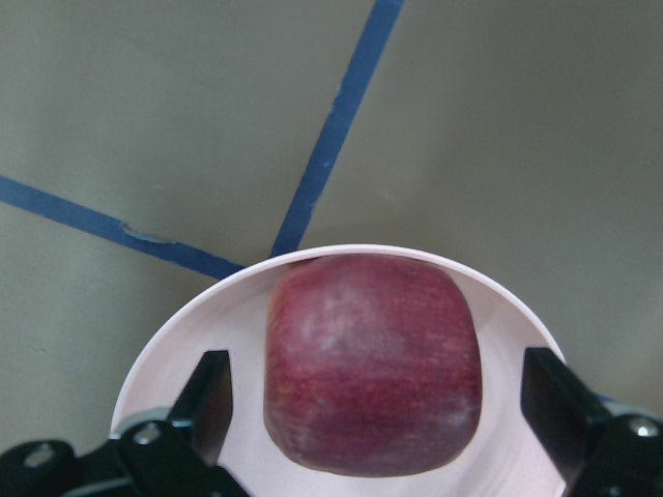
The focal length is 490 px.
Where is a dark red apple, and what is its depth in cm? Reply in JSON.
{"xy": [374, 370], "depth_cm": 13.4}
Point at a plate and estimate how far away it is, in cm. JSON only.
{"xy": [502, 463], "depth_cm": 23.3}
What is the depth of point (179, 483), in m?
0.08
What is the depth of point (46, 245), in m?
0.19
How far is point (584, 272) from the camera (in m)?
0.22
